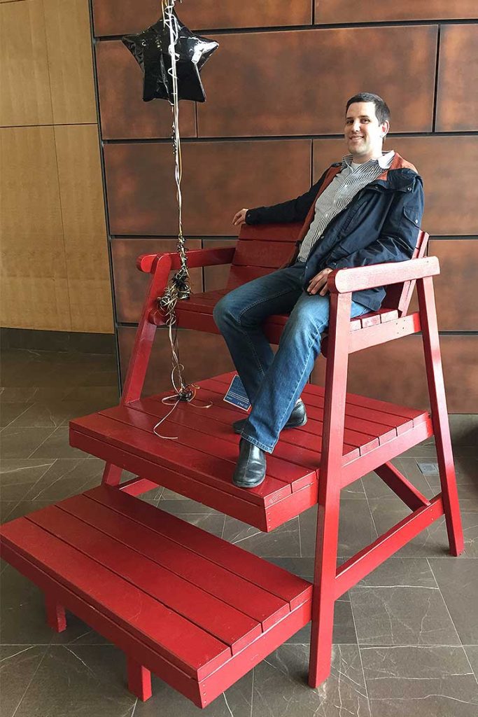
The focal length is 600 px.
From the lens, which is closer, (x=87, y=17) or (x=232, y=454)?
(x=232, y=454)

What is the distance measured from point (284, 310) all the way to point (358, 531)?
95cm

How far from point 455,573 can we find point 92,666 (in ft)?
4.17

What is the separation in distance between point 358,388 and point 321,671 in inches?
70.5

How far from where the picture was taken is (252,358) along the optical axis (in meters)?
2.13

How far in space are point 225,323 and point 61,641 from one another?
1.14 metres

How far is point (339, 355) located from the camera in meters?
1.67

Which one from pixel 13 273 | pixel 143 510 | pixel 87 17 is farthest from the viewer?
pixel 13 273

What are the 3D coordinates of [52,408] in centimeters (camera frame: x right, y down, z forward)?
(-118, 32, 380)

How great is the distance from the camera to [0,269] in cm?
513

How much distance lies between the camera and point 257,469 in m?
1.65

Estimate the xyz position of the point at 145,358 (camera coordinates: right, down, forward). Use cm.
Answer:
(-36, 0, 233)

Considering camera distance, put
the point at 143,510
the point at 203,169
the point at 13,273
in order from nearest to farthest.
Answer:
the point at 143,510 → the point at 203,169 → the point at 13,273

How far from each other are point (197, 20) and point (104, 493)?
2.30m

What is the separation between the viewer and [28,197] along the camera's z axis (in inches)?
191

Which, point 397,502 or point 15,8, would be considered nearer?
point 397,502

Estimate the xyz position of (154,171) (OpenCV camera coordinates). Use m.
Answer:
(-0.45, -1.00, 3.20)

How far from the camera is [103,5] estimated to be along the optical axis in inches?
117

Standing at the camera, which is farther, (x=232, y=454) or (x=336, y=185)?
(x=336, y=185)

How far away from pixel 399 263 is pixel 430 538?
3.77 ft

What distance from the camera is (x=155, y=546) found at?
72.8 inches

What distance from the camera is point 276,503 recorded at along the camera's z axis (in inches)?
62.2

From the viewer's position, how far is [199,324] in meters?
2.26
